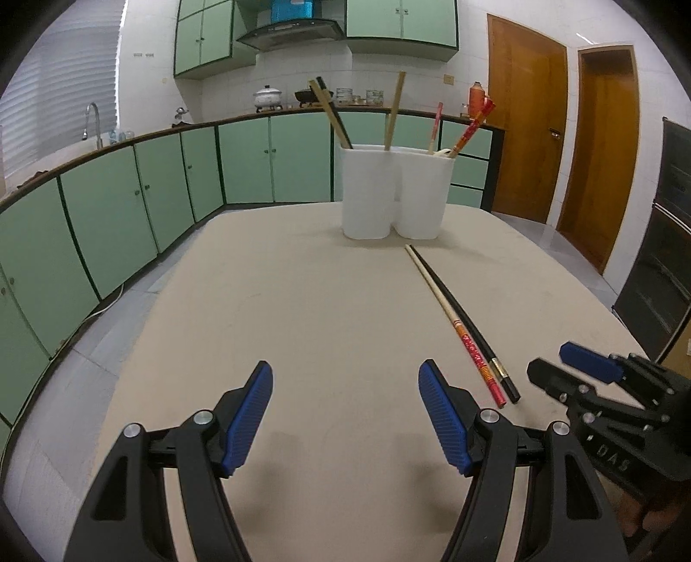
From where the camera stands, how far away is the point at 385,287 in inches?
10.46

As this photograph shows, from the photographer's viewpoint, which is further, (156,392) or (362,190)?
(362,190)

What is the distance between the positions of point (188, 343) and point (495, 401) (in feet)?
0.811

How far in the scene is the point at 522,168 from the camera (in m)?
1.835

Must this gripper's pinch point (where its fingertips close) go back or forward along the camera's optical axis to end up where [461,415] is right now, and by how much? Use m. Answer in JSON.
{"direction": "back", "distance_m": 0.058}

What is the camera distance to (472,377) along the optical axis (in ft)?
0.572

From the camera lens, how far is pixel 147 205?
111.6 centimetres

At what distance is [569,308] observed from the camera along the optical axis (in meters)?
0.239

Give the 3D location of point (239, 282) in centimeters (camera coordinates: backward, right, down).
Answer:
(-26.8, -11.2, -1.2)

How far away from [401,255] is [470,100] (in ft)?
6.327

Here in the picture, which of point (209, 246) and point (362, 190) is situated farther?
point (209, 246)

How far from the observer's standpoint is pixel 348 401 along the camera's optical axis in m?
0.162

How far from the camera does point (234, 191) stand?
1.918 m

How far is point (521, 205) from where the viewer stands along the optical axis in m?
2.050

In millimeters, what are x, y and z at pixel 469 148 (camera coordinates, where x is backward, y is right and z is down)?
(-1451, 840, -985)

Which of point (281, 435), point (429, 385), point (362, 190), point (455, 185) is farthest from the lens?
point (455, 185)

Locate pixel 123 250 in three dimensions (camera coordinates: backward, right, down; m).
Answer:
(-1.013, -1.163, -0.230)

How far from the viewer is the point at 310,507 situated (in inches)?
4.15

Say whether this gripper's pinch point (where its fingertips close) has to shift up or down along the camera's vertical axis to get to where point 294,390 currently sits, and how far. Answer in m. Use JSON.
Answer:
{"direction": "down", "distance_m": 0.030}

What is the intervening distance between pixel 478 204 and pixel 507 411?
189.7cm

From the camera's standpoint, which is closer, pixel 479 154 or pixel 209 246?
pixel 209 246

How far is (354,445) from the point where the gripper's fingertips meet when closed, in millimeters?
54

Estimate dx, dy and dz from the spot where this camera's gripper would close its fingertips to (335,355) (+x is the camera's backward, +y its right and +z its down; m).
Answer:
(-0.064, -0.007, 0.011)

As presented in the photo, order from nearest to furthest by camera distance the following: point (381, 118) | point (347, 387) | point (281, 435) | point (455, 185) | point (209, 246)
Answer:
point (281, 435)
point (347, 387)
point (209, 246)
point (381, 118)
point (455, 185)

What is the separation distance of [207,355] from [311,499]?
0.136m

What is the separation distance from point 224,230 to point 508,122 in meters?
2.473

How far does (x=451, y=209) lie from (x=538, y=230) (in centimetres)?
212.2
